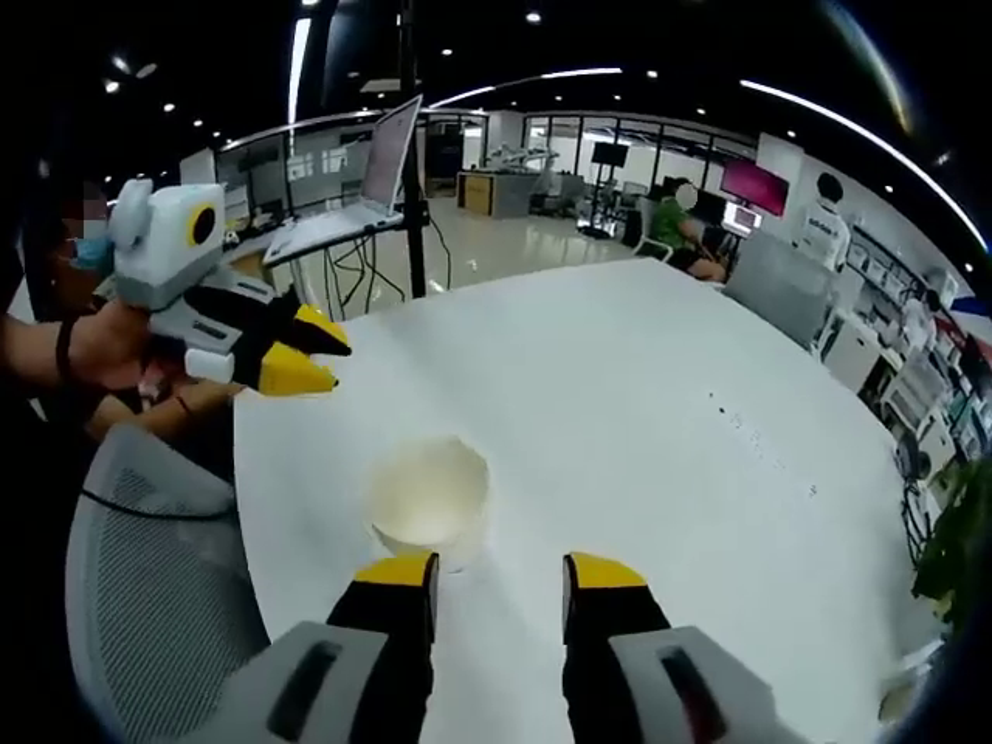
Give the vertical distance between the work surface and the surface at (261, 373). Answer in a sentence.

Its height is 15.9 cm.

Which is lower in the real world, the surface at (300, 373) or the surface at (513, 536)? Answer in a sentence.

It's the surface at (513, 536).

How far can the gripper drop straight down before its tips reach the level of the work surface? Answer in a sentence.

The tips are 13.9 cm up.

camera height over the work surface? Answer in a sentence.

The camera is at 26.5 cm.

